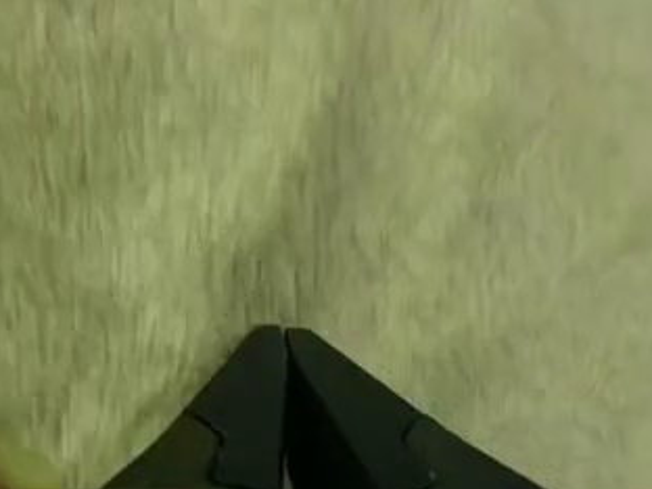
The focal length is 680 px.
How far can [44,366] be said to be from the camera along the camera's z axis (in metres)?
0.095

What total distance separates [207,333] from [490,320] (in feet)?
0.207

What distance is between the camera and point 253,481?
60 millimetres

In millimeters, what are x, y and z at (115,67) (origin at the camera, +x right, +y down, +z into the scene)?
(-36, -30, 111)

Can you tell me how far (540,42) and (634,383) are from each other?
0.279ft

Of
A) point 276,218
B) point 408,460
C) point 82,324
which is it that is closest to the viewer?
point 408,460

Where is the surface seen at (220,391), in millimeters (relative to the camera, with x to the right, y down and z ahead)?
(-13, 17, 79)

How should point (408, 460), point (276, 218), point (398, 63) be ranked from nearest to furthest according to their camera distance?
1. point (408, 460)
2. point (276, 218)
3. point (398, 63)

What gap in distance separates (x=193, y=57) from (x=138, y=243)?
0.120 feet

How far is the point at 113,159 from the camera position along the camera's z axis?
108 millimetres

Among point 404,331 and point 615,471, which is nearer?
point 404,331

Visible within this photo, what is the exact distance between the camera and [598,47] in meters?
0.191

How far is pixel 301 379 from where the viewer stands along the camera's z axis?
0.282 ft

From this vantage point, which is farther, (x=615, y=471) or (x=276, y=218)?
(x=615, y=471)

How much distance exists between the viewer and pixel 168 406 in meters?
0.104

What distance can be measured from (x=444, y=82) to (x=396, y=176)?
0.028m

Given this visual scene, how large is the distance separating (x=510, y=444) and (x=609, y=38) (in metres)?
0.116

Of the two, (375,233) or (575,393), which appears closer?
(375,233)

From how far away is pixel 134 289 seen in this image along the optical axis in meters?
0.105

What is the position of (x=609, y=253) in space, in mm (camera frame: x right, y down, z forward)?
(67, 2, 174)

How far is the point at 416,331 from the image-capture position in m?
0.134

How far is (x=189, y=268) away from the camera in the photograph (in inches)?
4.39

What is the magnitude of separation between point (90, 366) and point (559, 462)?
3.95 inches
